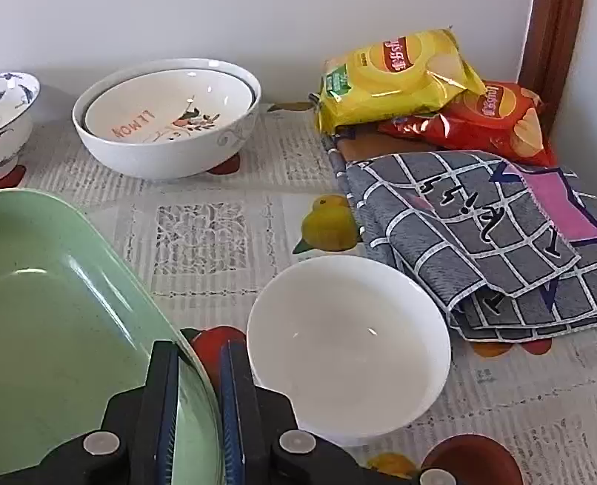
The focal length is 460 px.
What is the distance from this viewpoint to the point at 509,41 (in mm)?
582

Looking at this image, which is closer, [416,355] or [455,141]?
[416,355]

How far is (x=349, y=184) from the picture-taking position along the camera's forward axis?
1.338ft

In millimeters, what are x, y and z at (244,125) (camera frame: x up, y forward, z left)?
(108, 410, 48)

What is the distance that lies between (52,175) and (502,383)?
47.7cm

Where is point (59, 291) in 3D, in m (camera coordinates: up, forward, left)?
(-0.018, 0.146, 0.084)

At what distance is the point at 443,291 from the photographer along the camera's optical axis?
28.9 centimetres

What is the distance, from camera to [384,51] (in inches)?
18.50

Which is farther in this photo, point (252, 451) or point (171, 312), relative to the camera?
point (171, 312)

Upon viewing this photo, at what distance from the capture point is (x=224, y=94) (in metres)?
0.494

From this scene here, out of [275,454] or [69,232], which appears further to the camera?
[69,232]

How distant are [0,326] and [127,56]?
46.4 cm

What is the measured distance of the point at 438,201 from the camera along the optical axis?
15.21 inches

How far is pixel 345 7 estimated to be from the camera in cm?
51.7

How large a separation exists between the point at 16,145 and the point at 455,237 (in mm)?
437

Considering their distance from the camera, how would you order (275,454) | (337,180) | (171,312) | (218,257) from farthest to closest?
(337,180), (218,257), (171,312), (275,454)

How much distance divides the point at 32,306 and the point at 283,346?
171mm

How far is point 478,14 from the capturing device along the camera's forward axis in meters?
0.548

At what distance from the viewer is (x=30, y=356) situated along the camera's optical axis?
5.30 inches

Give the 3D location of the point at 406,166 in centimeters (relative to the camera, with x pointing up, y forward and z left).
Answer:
(6.7, 40.6, -10.0)

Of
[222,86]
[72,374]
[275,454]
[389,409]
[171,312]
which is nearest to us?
[275,454]

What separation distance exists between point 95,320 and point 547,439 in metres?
0.307

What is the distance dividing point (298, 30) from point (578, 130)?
424mm
